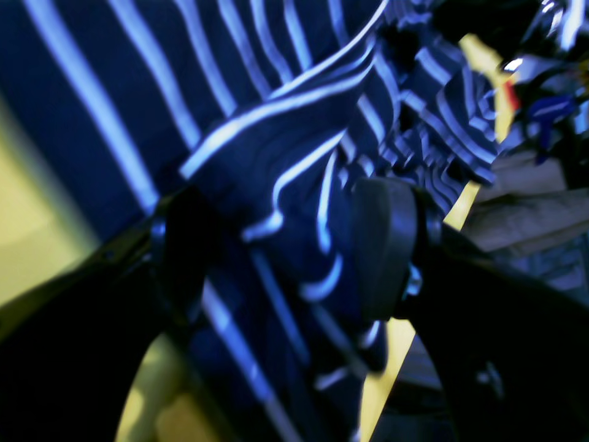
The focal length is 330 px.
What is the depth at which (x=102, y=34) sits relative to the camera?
12.1 centimetres

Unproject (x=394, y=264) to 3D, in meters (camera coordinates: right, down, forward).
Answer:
(0.025, 0.011, 0.083)

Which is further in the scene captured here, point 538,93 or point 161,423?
point 538,93

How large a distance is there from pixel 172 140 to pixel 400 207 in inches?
3.92

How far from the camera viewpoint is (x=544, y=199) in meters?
1.321

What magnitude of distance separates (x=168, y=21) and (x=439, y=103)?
0.792 ft

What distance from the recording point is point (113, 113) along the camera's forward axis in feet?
0.403

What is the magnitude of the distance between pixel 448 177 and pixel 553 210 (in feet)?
4.259

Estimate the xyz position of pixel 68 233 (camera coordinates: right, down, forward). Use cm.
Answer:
(-8.4, 0.5, 12.2)

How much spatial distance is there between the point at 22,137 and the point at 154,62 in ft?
0.182

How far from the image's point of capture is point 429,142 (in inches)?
11.50

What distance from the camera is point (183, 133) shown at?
14.2 centimetres

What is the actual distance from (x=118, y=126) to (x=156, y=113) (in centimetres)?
1.7

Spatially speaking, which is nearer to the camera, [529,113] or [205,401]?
[205,401]

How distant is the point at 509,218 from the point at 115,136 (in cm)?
158.6

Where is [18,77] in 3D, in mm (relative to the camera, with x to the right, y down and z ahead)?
(-92, -48, 109)

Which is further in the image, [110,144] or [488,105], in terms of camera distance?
[488,105]

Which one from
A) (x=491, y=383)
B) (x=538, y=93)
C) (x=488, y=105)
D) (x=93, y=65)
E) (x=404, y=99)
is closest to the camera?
(x=491, y=383)

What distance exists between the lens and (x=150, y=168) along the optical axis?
13.1 cm

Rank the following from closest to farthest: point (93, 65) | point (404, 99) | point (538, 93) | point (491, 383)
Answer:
1. point (491, 383)
2. point (93, 65)
3. point (404, 99)
4. point (538, 93)

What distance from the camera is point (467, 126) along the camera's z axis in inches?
12.71

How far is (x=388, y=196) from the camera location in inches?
3.33

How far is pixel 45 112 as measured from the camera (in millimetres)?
113
